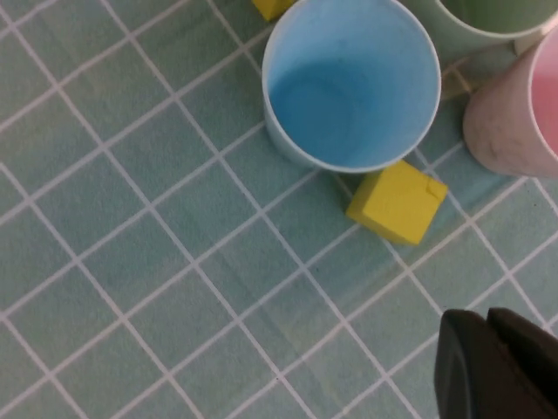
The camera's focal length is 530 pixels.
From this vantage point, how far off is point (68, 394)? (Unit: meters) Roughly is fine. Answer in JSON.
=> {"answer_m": 0.29}
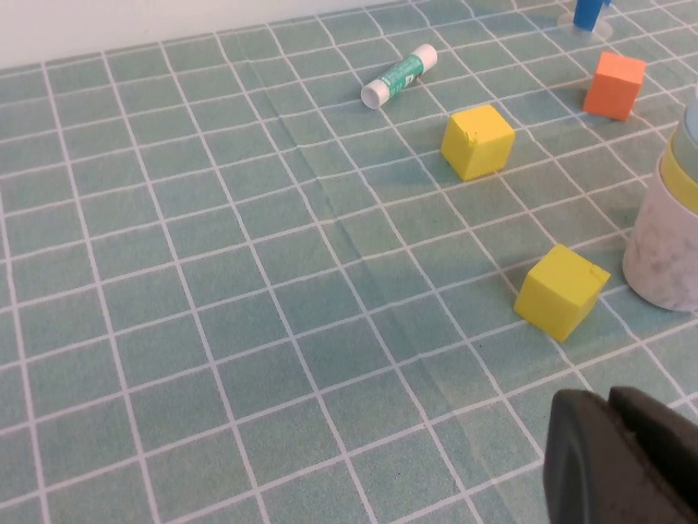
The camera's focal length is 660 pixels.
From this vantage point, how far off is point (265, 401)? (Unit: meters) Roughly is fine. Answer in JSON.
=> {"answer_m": 0.36}
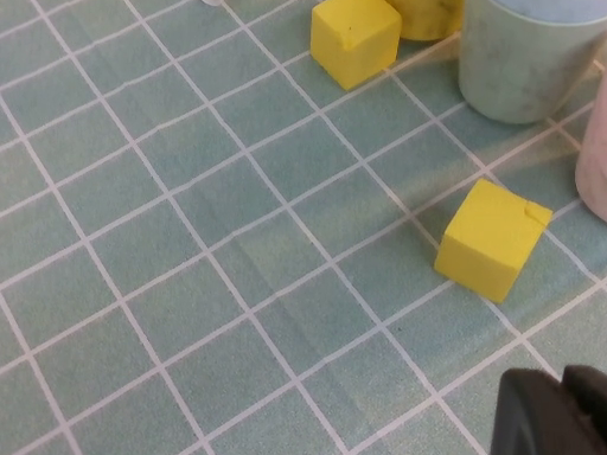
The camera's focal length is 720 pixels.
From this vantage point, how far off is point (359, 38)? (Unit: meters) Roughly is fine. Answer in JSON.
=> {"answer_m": 0.38}
